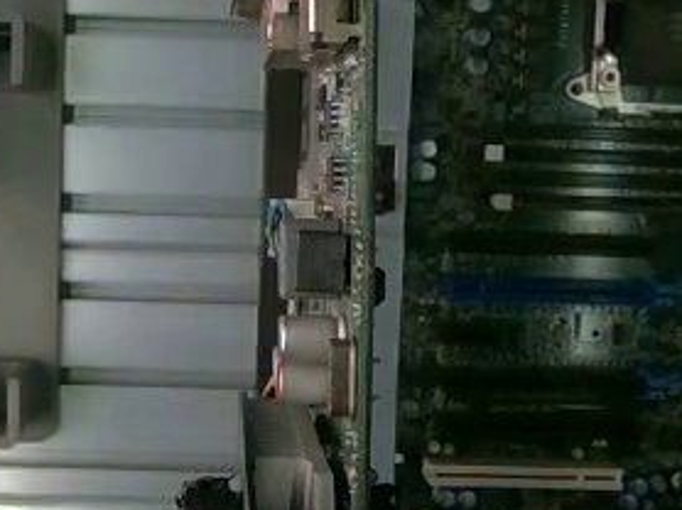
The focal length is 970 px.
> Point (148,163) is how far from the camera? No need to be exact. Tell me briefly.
Maybe 17 in.
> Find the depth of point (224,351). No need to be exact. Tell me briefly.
It's 17 in away.
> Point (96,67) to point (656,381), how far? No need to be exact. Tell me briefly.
roughly 11 in
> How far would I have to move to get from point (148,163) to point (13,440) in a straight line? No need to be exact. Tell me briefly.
Looks like 5 in.
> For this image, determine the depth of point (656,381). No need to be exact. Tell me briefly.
I'd estimate 18 in.
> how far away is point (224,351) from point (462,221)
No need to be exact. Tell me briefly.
It comes to 5 in.
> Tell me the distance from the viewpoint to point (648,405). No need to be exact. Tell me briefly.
About 18 in from the camera.
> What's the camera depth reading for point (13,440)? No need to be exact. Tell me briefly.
Its depth is about 15 in.
